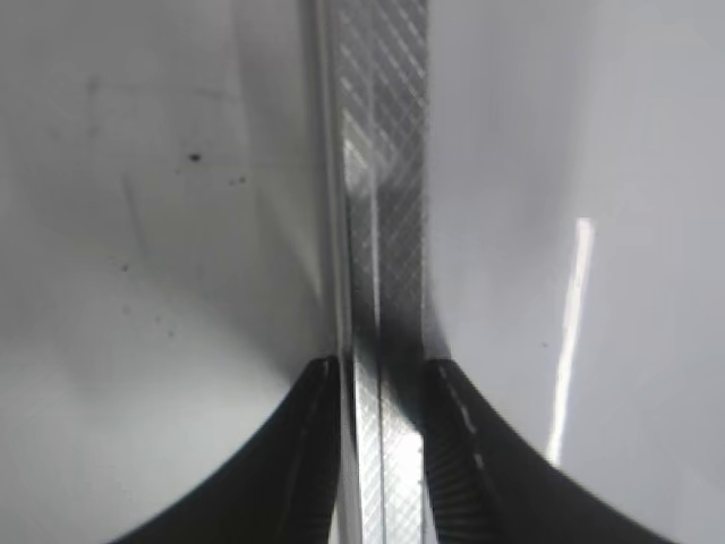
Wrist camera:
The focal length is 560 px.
* **point [31, 127] compared to point [160, 367], nearer:** Point [31, 127].
* **depth to point [424, 151]:** 105 millimetres.
* **camera range to point [70, 517]:** 125 millimetres.
* **proximity winner point [125, 517] vs point [363, 198]:** Point [363, 198].
* **measured distance point [424, 151] to point [31, 127]:** 68 millimetres.
